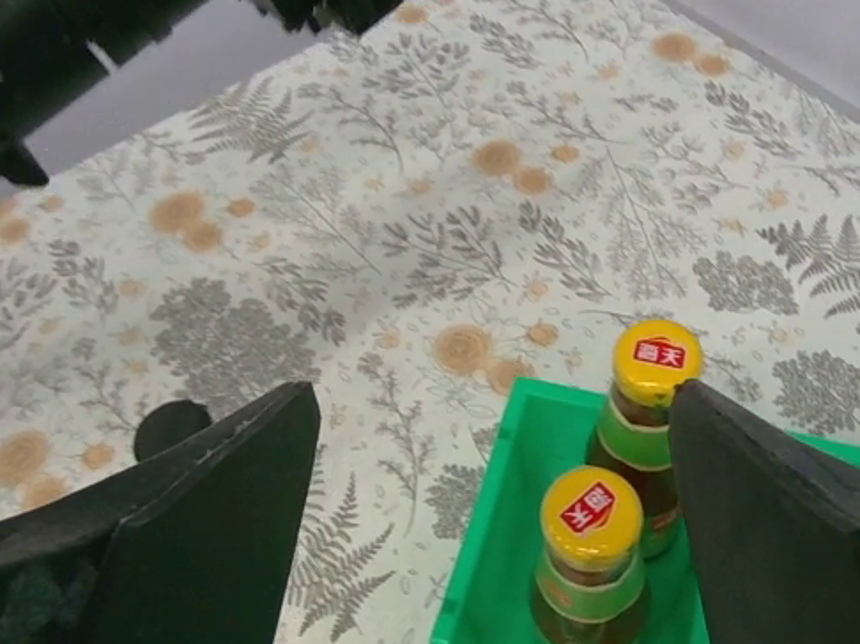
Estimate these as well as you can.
Prompt: What forward advance puts the fingertips level with the yellow-capped bottle at (588, 600)?
Response: about 12 millimeters

Prompt: How far should the hand move laterally to line up with the yellow-capped bottle at (588, 600)?
Response: right by 35 millimeters

